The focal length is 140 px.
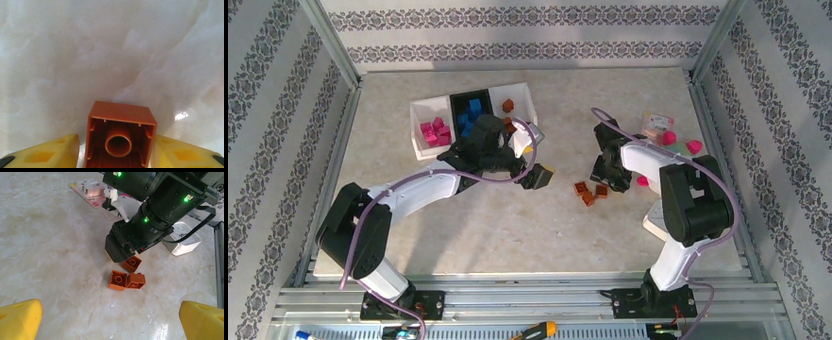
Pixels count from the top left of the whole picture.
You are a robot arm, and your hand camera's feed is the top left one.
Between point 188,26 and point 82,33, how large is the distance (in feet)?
0.19

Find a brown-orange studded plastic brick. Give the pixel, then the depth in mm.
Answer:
(122, 114), 70 mm

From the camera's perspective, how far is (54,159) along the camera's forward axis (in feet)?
0.20

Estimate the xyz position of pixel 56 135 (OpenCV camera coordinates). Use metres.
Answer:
(-0.037, 0.034, 0.094)

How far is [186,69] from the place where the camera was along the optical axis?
0.266ft

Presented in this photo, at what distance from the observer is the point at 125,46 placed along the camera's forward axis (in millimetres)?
80

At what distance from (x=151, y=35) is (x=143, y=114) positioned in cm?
4.2

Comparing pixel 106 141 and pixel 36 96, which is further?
pixel 36 96

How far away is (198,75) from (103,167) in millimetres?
73

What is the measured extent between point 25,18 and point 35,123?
0.209 feet

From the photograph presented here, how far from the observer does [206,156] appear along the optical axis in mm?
63

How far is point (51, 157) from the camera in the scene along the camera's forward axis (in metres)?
0.06

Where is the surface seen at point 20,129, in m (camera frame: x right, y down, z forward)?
(-0.061, 0.030, 0.094)

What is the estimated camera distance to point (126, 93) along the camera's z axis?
0.09 m

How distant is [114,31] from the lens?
0.257 ft

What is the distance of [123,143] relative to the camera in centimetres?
7.4
